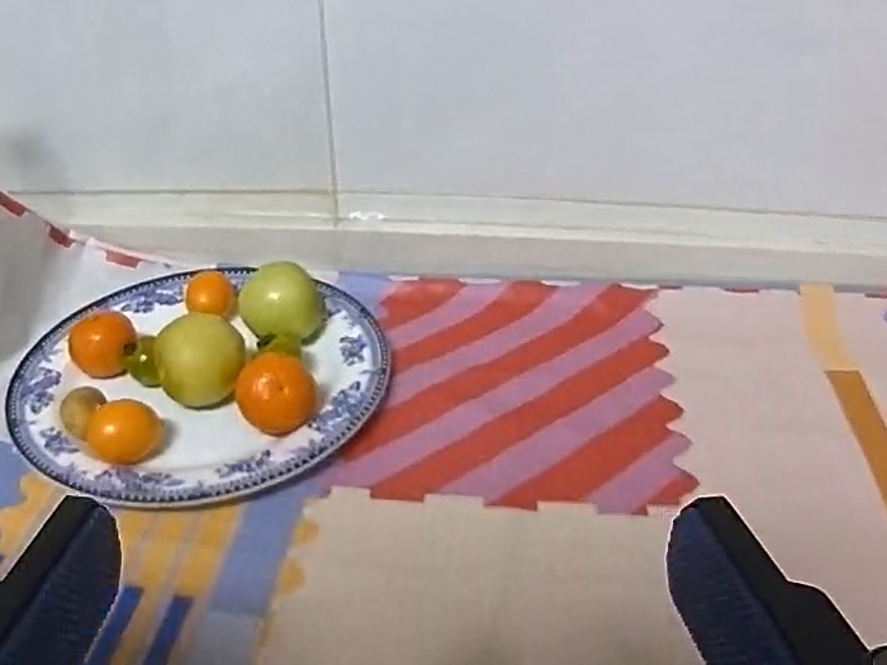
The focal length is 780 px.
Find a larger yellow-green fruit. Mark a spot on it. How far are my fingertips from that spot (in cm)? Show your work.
Where the fingertips would meet: pixel (401, 498), depth: about 12.9 cm
Larger yellow-green fruit: pixel (195, 351), depth: about 39.1 cm
Forward = object depth - fingertip depth = 39.1 - 12.9 = 26.2 cm
Right of the fingertips: about -10.3 cm
Down from the fingertips: about -0.1 cm
Total distance = sqrt(forward^2 + right^2 + down^2) = sqrt(26.2^2 + (-10.3)^2 + (-0.1)^2) = 28.2 cm
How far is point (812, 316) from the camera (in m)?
0.45
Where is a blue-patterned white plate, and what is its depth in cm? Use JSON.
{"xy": [209, 460], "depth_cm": 37.2}
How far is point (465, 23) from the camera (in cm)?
44.1
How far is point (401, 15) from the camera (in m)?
0.45
